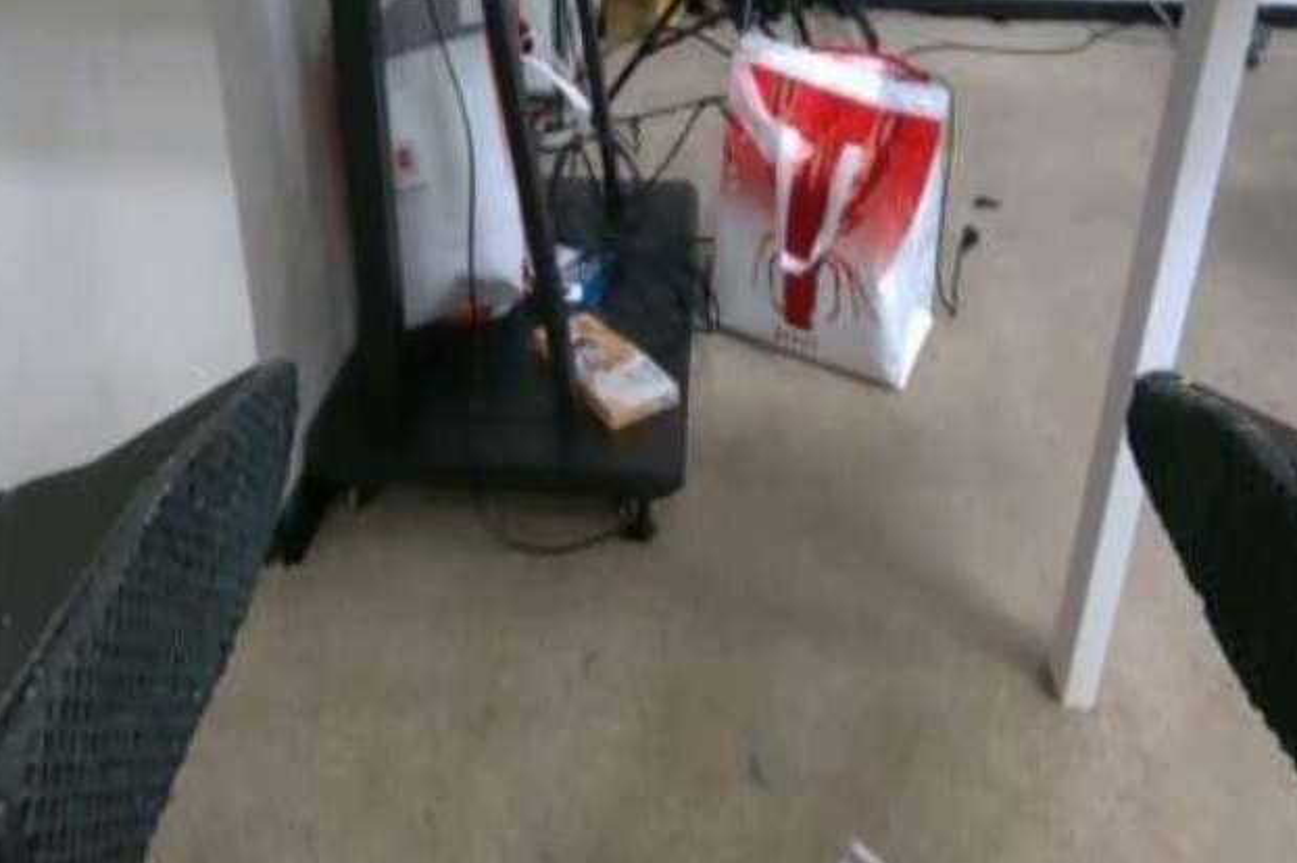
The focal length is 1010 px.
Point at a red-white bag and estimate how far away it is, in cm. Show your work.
Position in the image: (830, 192)
Edges: (720, 200), (942, 223)
Size in pixels = √((942 − 720)² + (223 − 200)²) = 223 px
Actual size ≈ 29.1 cm
Distance = focal length × actual size / size in pixels = 1010 × 29.1 / 223 = 131.8 cm
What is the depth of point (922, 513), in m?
1.15
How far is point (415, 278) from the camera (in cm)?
115.8
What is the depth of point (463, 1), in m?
1.28
